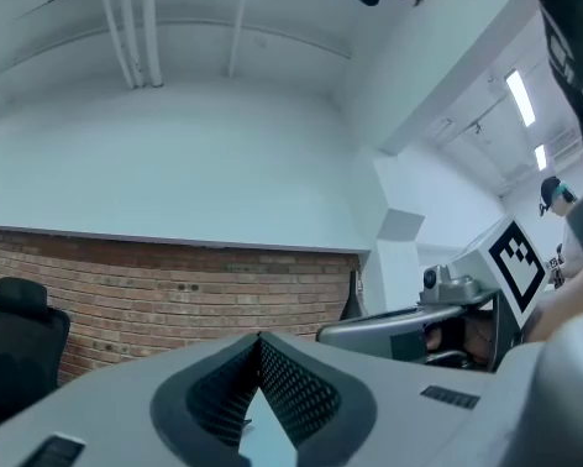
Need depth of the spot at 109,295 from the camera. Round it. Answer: Around 64 centimetres.
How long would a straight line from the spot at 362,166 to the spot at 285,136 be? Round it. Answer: Around 58 centimetres, point to point.
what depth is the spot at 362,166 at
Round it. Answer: Approximately 127 centimetres.
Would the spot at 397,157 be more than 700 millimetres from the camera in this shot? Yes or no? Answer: Yes.
